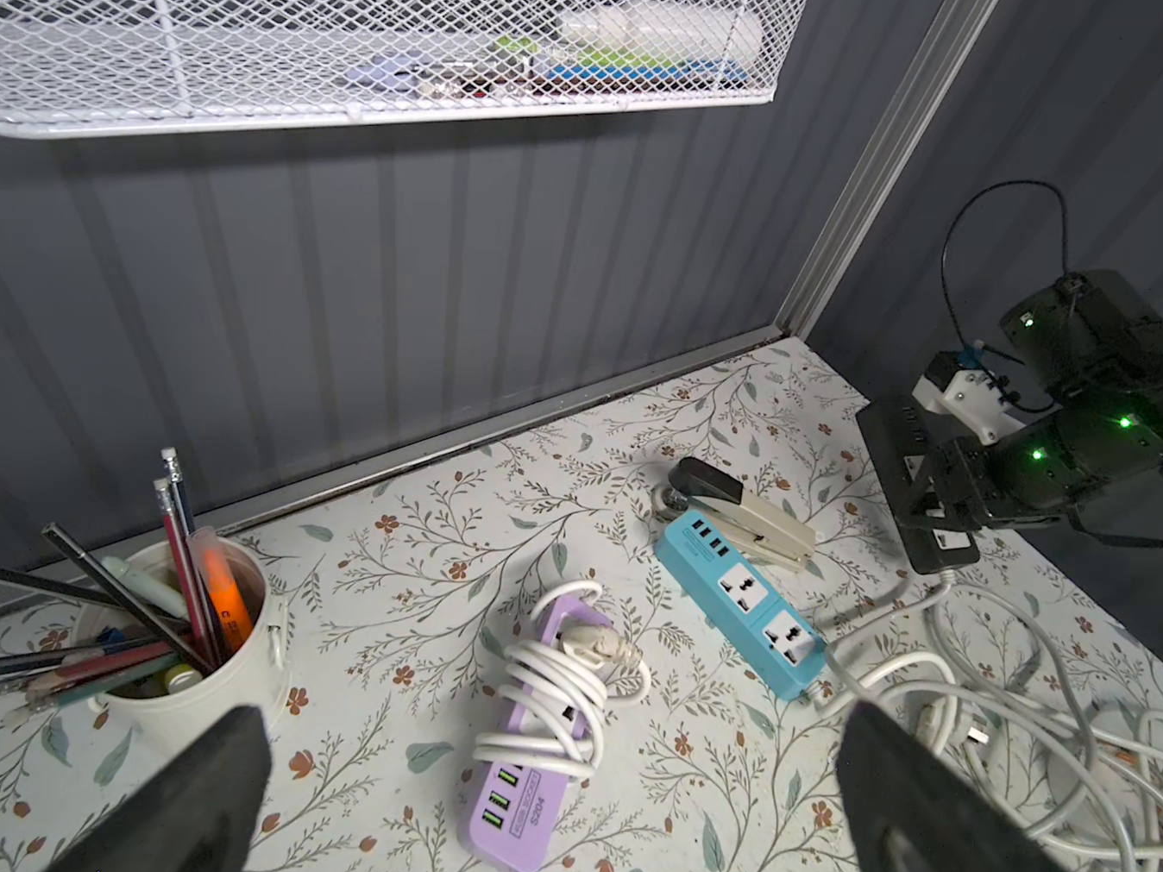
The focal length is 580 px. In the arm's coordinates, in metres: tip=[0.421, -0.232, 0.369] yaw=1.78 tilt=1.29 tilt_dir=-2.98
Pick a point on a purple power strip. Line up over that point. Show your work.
Purple power strip: pixel (507, 831)
Going straight down, the gripper lands: below the image
Error right in the image ≈ 0.021 m
Error up in the image ≈ 0.054 m
Image right, in the arm's axes = (cos(yaw), sin(yaw)) = (cos(1.78), sin(1.78)) = (-0.208, 0.978)
Image up, in the arm's axes = (-sin(yaw), cos(yaw)) = (-0.978, -0.208)
Move = error right × image right + error up × image up = 0.021 × (-0.208, 0.978) + 0.054 × (-0.978, -0.208) = (-0.057, 0.009) m
New position = tip + move = (0.421, -0.232) + (-0.057, 0.009) = (0.364, -0.223) m
Distance to move = √((-0.057)² + 0.009²) = 0.058 m
Lined up before the move (within 0.02 m)? 0.058 ≥ 0.02, so no
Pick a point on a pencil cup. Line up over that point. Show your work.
Pencil cup: pixel (248, 680)
Going straight down, the gripper lands: below the image
Error right in the image ≈ -0.137 m
Error up in the image ≈ 0.110 m
Image right, in the arm's axes = (cos(yaw), sin(yaw)) = (cos(1.78), sin(1.78)) = (-0.208, 0.978)
Image up, in the arm's axes = (-sin(yaw), cos(yaw)) = (-0.978, -0.208)
Move = error right × image right + error up × image up = -0.137 × (-0.208, 0.978) + 0.110 × (-0.978, -0.208) = (-0.079, -0.157) m
New position = tip + move = (0.421, -0.232) + (-0.079, -0.157) = (0.342, -0.389) m
Distance to move = √((-0.079)² + (-0.157)²) = 0.176 m
Lined up before the move (within 0.02 m)? 0.176 ≥ 0.02, so no
